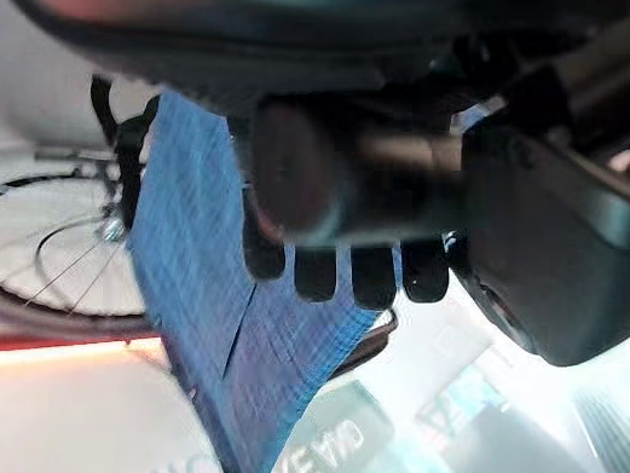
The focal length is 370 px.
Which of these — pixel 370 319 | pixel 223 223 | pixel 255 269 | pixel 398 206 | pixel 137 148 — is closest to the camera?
pixel 398 206

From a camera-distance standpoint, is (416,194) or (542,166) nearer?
(542,166)

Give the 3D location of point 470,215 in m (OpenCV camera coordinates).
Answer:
(0.035, -0.005, 0.078)

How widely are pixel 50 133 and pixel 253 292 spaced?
68.0 cm

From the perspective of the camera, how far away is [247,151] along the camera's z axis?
0.088m

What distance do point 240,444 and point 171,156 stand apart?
31.2cm

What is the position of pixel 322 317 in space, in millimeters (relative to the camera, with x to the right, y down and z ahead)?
(6, 57, 258)

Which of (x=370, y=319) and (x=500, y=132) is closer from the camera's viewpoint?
(x=500, y=132)

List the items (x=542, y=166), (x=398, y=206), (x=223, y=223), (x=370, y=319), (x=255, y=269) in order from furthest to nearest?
1. (x=223, y=223)
2. (x=370, y=319)
3. (x=255, y=269)
4. (x=398, y=206)
5. (x=542, y=166)

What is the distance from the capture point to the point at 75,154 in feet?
2.631

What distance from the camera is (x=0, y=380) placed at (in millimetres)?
992

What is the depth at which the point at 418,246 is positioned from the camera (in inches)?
4.97

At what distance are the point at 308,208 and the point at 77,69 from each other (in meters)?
0.839

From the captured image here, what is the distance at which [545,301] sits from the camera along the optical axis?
0.065m

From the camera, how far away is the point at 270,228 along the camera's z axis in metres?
0.085

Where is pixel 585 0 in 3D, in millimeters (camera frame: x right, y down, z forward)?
(34, -30, 43)

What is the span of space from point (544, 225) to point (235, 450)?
41.3 centimetres

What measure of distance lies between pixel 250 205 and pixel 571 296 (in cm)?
8.7

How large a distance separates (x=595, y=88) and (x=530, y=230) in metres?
0.024

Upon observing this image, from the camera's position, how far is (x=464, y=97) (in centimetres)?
6.7

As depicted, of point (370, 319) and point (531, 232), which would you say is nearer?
point (531, 232)

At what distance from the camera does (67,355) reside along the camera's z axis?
45.55 inches

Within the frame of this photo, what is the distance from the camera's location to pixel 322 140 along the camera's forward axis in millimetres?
71
